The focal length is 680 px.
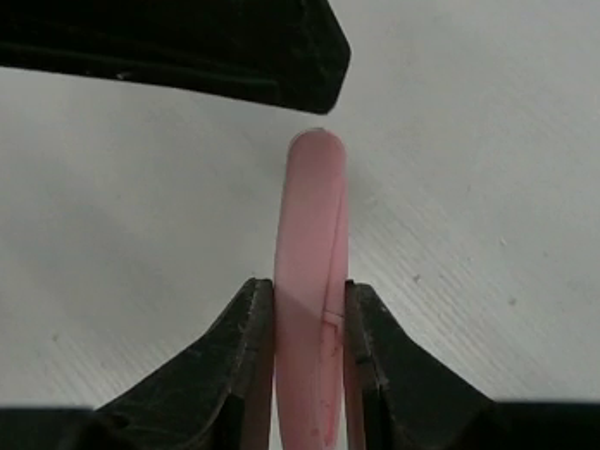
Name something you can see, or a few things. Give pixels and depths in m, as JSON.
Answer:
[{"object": "thin pink makeup stick", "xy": [314, 197], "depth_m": 0.144}]

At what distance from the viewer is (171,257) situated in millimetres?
298

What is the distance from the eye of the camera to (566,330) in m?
0.268

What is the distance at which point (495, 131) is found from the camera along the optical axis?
0.296m

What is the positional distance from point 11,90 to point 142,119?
7.2cm

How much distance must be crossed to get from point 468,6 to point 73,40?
25.9 cm

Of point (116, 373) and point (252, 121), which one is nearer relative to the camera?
point (116, 373)

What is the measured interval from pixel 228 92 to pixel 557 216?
20.9 centimetres

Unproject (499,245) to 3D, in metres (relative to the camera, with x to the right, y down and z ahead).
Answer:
(0.083, 0.009, 0.281)

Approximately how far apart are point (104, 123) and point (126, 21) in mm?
236

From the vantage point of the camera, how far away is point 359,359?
99 millimetres

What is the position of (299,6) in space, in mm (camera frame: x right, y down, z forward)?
(0, -35, 109)

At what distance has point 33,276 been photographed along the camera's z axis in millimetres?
303

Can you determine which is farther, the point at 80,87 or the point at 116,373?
the point at 80,87

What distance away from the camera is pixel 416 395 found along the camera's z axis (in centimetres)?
8.4

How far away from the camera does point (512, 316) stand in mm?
272

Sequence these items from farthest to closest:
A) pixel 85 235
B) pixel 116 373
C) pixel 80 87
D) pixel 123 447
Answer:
1. pixel 80 87
2. pixel 85 235
3. pixel 116 373
4. pixel 123 447

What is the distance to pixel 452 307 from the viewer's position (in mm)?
276
